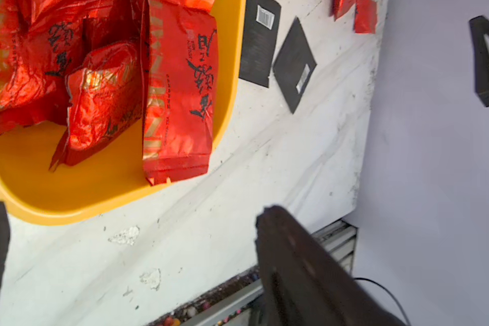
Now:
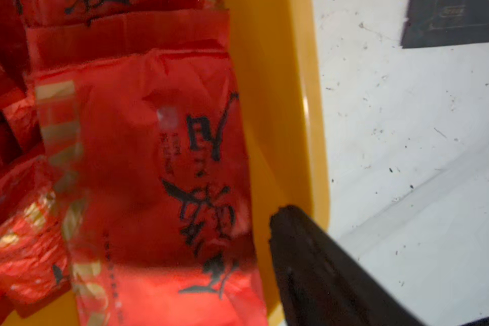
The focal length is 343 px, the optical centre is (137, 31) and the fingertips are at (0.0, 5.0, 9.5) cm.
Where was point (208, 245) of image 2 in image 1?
[203, 90]
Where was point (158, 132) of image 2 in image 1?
[188, 37]
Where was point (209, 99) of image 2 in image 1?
[205, 31]
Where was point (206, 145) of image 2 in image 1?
[204, 48]
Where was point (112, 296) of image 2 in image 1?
[167, 107]
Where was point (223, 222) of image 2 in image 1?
[209, 81]
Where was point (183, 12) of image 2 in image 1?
out of view
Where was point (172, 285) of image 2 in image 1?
[189, 108]
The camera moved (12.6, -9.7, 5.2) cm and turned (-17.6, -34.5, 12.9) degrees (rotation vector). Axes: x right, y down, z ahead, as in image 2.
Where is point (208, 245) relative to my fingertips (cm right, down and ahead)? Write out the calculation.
In image 1: (203, 90)
Lens distortion: small
Without the rotation = (203, 90) rotated by (17.6, 34.5, -12.9) degrees = (489, -71)
Parallax in y = -71 - 245 = -316 px
Pixels from centre = -71 - 31 = -102 px
Depth = (focal length * move down - pixels from centre * move ahead) / parallax = (343 * (-9.7) - (-102) * 5.2) / (-316) = (-3327.1 - (-530.4)) / (-316) = -2796.7 / (-316) = 8.9 cm
Right of the camera ~ 1.8 cm
Down from the camera ~ 5.2 cm
Offset = (right, down, depth) - fingertips = (1.8, 5.2, 8.9) - (0.0, 5.0, 9.5) = (1.8, 0.2, -0.6) cm
Would closing now pinch that exact spot? yes
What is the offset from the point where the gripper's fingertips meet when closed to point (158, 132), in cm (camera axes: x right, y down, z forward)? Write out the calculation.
In image 1: (188, 37)
Lens distortion: small
Without the rotation = (188, 37) rotated by (17.6, 34.5, -12.9) degrees = (453, -140)
Parallax in x = 453 - 158 = 295 px
Pixels from centre = 453 - 137 = 316 px
Depth = (focal length * move right - pixels from centre * move ahead) / parallax = (343 * 12.6 - 316 * 5.2) / 295 = (4321.8 - 1643.2) / 295 = 2678.6 / 295 = 9.1 cm
Right of the camera ~ 0.5 cm
Down from the camera ~ 2.5 cm
Offset = (right, down, depth) - fingertips = (0.5, 2.5, 9.1) - (0.0, 5.0, 9.5) = (0.5, -2.5, -0.4) cm
Would closing now pinch that exact spot? no
